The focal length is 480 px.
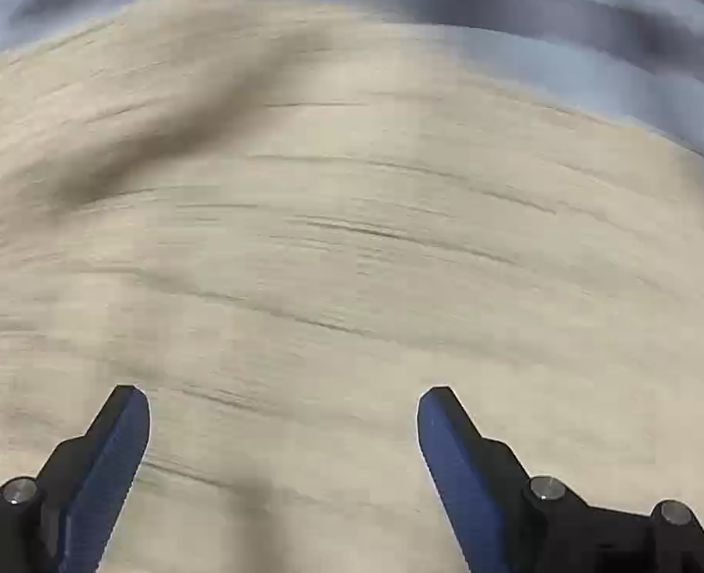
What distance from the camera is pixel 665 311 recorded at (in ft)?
0.741

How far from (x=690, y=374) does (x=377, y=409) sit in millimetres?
180

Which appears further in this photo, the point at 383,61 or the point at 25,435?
the point at 383,61

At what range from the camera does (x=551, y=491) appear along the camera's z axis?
0.263ft

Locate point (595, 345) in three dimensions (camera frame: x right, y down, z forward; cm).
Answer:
(12.3, 2.9, 21.9)

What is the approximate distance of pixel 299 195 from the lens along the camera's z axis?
0.782ft

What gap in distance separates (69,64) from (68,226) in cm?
13.5

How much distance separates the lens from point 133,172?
24.1 centimetres

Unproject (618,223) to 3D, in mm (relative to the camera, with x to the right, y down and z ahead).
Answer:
(153, -34, 241)

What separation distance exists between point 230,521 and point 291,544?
0.093 feet

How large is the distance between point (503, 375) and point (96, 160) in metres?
0.246

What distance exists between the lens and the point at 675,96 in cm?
29.3

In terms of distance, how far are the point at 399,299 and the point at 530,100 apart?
0.159 m

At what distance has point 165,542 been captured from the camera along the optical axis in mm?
182

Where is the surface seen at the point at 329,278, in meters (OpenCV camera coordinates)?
(-0.010, -0.004, 0.224)

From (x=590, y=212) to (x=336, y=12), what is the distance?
211 mm

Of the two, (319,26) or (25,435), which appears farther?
(319,26)

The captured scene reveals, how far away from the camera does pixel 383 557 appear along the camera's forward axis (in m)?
0.186

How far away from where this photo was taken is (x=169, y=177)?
240 millimetres

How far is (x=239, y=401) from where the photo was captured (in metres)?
0.205
